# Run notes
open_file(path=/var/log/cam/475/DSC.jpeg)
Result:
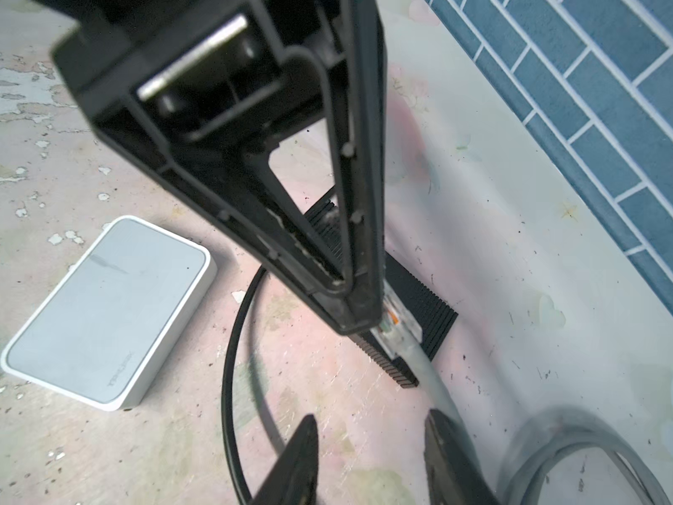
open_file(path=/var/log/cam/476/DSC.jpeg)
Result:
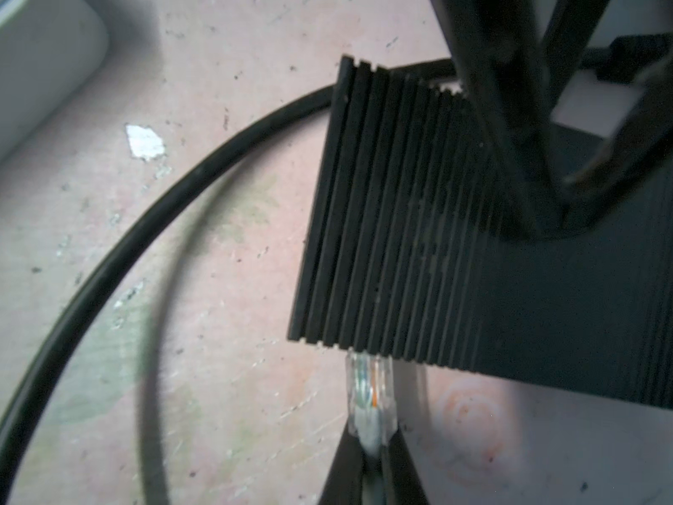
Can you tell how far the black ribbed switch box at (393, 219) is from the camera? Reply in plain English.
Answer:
The black ribbed switch box at (393, 219) has a depth from the camera of 7.3 cm.
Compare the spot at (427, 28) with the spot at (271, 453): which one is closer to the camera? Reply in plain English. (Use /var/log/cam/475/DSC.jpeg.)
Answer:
Looking at the spot at (427, 28) and the spot at (271, 453), what sits nearer the lens is the spot at (271, 453).
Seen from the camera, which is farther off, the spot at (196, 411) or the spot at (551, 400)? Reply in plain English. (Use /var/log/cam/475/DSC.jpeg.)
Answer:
Comparing how far the spot at (196, 411) and the spot at (551, 400) are from the camera, the farther is the spot at (551, 400).
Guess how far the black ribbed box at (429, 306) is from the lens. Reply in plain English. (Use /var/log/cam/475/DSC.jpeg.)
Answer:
Relative to the camera, the black ribbed box at (429, 306) sits at a depth of 21.9 cm.
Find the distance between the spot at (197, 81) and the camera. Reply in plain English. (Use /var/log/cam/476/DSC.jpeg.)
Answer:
The spot at (197, 81) lies at roughly 9.8 cm from the camera.
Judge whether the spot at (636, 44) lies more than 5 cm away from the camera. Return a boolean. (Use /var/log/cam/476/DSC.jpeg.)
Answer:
True
